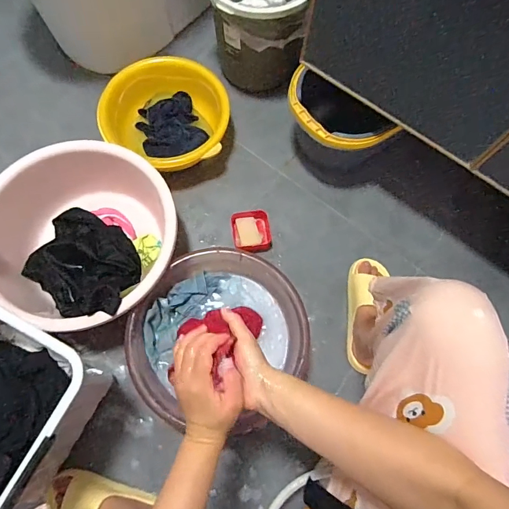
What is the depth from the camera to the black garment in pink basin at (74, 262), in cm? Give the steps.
Opposite edges: (53, 219), (138, 283)
Actual size across the view ≈ 22.0 cm
Size in pixels = sqrt((138 - 53)^2 + (283 - 219)^2) = 106 px
Focal length ≈ 380 px
Depth = focal length * actual size / size in pixels = 380 * 22.0 / 106 = 78.9 cm
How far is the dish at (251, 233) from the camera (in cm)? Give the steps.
Opposite edges: (252, 210), (251, 252)
Actual size across the view ≈ 10.0 cm
Size in pixels = sqrt((252 - 251)^2 + (252 - 210)^2) = 42 px
Depth = focal length * actual size / size in pixels = 380 * 10.0 / 42 = 90.5 cm
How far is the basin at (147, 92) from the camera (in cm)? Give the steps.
Opposite edges: (96, 113), (230, 113)
Actual size across the view ≈ 32.8 cm
Size in pixels = 230 - 96 = 134 px
Depth = focal length * actual size / size in pixels = 380 * 32.8 / 134 = 93.0 cm
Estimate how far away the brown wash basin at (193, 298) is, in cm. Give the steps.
Opposite edges: (127, 366), (298, 294)
Actual size across the view ≈ 38.4 cm
Size in pixels = sqrt((298 - 127)^2 + (366 - 294)^2) = 186 px
Depth = focal length * actual size / size in pixels = 380 * 38.4 / 186 = 78.5 cm
